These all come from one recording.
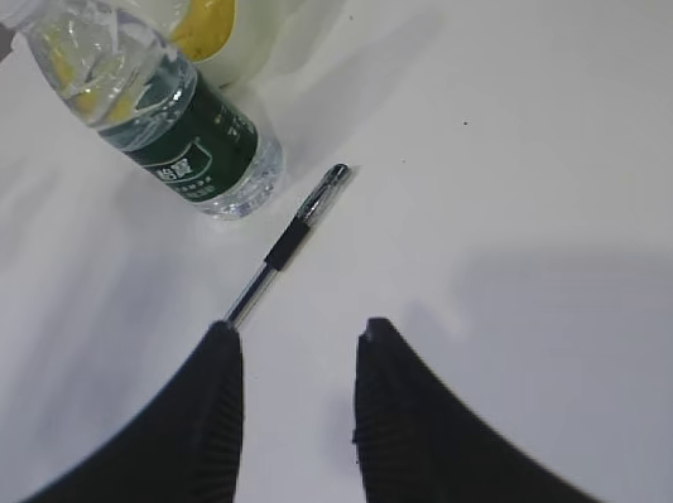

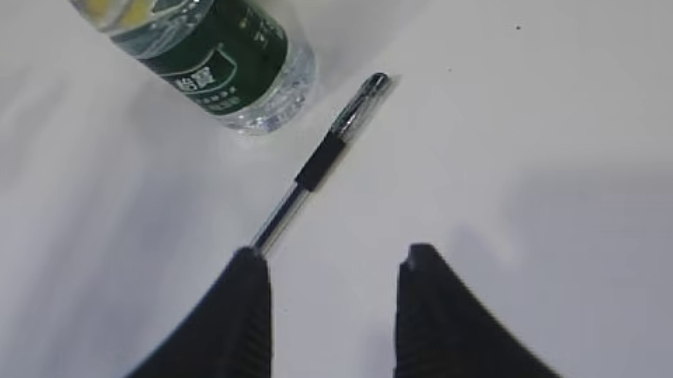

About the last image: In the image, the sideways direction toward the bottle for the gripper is left.
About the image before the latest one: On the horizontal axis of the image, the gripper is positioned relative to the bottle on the right.
